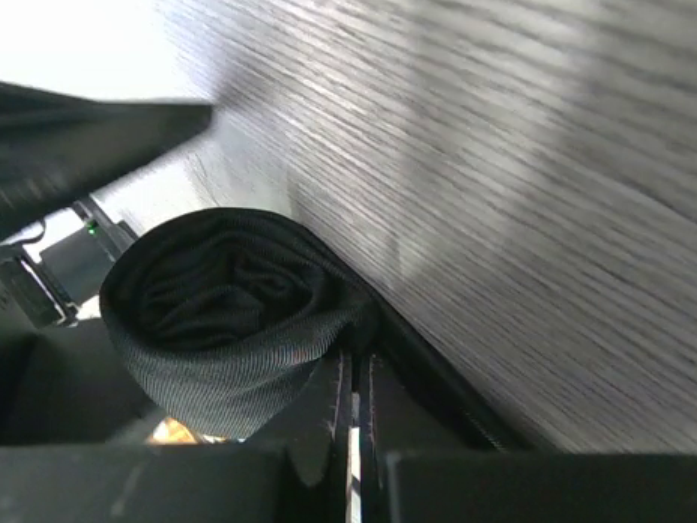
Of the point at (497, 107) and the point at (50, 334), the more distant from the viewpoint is the point at (50, 334).
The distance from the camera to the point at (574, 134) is 0.065 metres.
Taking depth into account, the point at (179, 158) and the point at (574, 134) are 0.176 metres apart.
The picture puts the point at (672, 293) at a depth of 0.066 metres.
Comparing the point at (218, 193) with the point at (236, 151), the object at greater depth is the point at (218, 193).
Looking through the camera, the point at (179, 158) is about 0.217 metres away.
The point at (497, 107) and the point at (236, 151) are 0.101 metres apart.
